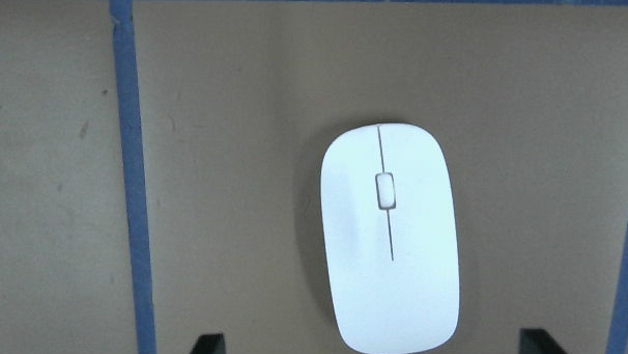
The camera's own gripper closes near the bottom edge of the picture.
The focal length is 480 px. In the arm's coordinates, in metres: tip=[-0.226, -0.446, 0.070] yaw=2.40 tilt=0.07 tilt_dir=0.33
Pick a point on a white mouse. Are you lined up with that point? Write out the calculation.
White mouse: at (389, 251)
Spot straight below the gripper: (364, 277)
Error right in the image ≈ 0.010 m
Error up in the image ≈ 0.012 m
Image right, in the arm's axes = (cos(yaw), sin(yaw)) = (cos(2.40), sin(2.40)) = (-0.737, 0.675)
Image up, in the arm's axes = (-sin(yaw), cos(yaw)) = (-0.675, -0.737)
Move = error right × image right + error up × image up = 0.010 × (-0.737, 0.675) + 0.012 × (-0.675, -0.737) = (-0.015, -0.002) m
New position = tip + move = (-0.226, -0.446) + (-0.015, -0.002) = (-0.241, -0.448) m
Length of the move = √((-0.015)² + (-0.002)²) = 0.015 m
Lined up (within 0.02 m)? 0.015 < 0.02, so yes
